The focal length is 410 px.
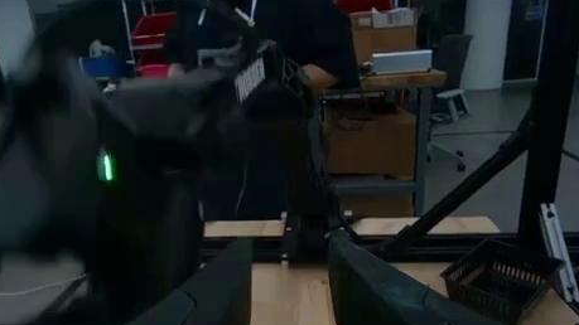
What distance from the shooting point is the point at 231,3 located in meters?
1.153

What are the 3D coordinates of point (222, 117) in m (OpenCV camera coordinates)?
(-0.042, -0.027, 0.253)

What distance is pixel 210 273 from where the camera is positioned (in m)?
0.078

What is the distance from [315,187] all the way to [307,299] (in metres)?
0.180

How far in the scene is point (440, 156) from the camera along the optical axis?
3.917 m

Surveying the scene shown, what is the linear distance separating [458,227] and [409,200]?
5.823ft

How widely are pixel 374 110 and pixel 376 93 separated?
148 mm

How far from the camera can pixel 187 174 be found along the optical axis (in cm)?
22.3

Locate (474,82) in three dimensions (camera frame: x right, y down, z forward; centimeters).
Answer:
(238.2, -102.4, 551.5)

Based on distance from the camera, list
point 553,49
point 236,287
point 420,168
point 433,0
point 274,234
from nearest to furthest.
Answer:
point 236,287
point 553,49
point 274,234
point 420,168
point 433,0

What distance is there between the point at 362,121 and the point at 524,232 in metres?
1.929

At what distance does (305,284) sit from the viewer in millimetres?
677

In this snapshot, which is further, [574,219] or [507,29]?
[507,29]

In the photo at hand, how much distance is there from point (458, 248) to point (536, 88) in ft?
0.954

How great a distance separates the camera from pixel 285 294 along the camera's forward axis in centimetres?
65.1

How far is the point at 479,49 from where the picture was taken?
213.26 inches

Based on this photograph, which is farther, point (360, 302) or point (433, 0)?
point (433, 0)

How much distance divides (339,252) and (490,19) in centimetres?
603.2

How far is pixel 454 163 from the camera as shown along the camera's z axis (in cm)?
374.9

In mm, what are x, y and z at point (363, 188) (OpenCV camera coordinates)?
(453, 163, 2554)

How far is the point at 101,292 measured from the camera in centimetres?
18.6

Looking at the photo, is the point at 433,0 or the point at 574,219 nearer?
the point at 574,219

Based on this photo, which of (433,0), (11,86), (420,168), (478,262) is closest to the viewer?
(11,86)
